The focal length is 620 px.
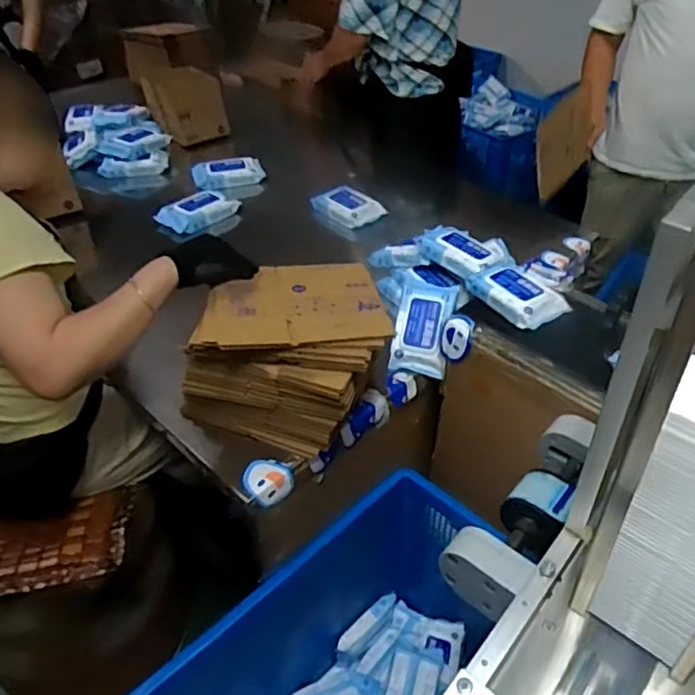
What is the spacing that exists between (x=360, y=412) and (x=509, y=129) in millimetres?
1940

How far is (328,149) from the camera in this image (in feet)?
6.138

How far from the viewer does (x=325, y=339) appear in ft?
2.988

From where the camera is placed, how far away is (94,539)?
1071 millimetres

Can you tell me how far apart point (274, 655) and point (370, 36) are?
58.55 inches

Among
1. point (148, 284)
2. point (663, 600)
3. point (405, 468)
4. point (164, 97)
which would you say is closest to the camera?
point (663, 600)

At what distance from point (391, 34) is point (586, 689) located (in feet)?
5.120

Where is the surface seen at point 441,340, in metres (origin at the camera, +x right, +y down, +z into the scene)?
(0.176, -0.015, 1.100)

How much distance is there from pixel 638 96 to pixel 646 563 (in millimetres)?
1427

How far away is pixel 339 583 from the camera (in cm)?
128.4

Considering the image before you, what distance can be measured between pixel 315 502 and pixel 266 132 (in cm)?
141.4

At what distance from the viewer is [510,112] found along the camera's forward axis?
265.3 cm

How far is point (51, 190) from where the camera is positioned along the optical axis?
55.84 inches

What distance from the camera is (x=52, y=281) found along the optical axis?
3.050 ft

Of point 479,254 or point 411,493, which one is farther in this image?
point 411,493

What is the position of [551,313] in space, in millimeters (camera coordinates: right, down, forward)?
(364, -61, 1050)

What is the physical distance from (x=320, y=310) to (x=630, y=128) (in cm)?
113.8

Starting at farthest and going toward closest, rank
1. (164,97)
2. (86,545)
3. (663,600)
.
(164,97), (86,545), (663,600)

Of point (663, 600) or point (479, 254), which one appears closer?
point (663, 600)

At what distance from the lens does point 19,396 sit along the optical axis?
1.019 metres

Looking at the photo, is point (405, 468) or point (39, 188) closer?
point (405, 468)

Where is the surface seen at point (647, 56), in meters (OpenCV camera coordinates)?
(0.770, -0.743, 1.470)

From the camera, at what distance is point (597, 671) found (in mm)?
541
